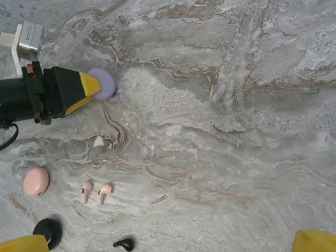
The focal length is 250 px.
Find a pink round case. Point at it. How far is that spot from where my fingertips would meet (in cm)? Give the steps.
Where the fingertips would meet: at (170, 244), depth ~ 9.3 cm
Pink round case: at (36, 182), depth ~ 41.1 cm
Ahead = object depth - fingertip depth = 41.1 - 9.3 = 31.8 cm
Right of the fingertips ~ -21.9 cm
Down from the fingertips ~ 1.8 cm
Distance = sqrt(ahead**2 + right**2 + down**2) = sqrt(31.8**2 + (-21.9)**2 + 1.8**2) = 38.7 cm
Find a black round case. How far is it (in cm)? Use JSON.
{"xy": [48, 232], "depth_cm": 36.5}
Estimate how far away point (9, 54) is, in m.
0.65
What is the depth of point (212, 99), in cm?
31.9
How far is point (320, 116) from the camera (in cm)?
25.3
